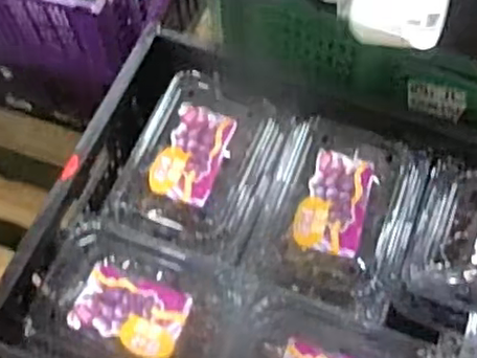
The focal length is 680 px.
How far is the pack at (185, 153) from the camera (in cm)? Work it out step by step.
Endpoints: (220, 80), (156, 237)
Physical span ≈ 18.6 cm
Apparent span = √((220 − 156)² + (237 − 80)²) = 170 px
Distance = focal length × physical span / apparent span = 680 × 18.6 / 170 = 74.4 cm
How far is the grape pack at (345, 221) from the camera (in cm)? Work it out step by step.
Endpoints: (360, 128), (309, 298)
Physical span ≈ 19.0 cm
Apparent span = √((360 − 309)² + (298 − 128)²) = 177 px
Distance = focal length × physical span / apparent span = 680 × 19.0 / 177 = 73.0 cm
